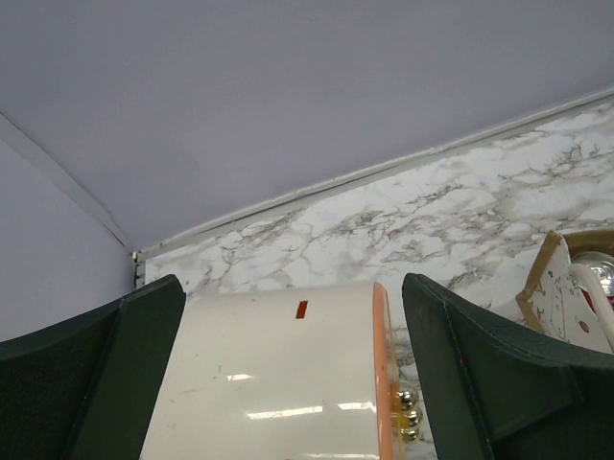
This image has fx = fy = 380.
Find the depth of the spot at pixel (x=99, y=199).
approximately 24.6 in
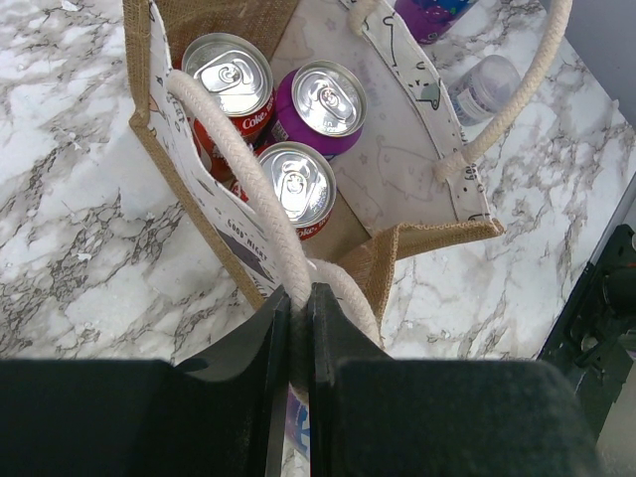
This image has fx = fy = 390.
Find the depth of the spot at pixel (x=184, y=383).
approximately 1.4 in
